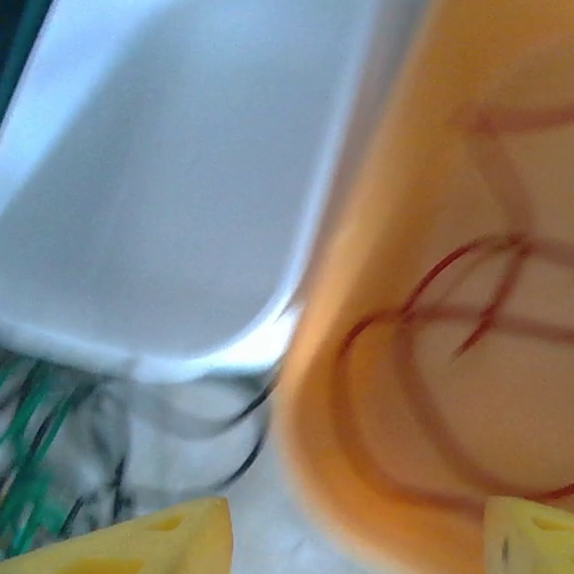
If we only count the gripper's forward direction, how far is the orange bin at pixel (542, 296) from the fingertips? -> Around 5.2 inches forward.
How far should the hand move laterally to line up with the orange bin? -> Maybe 3.1 inches to the right.
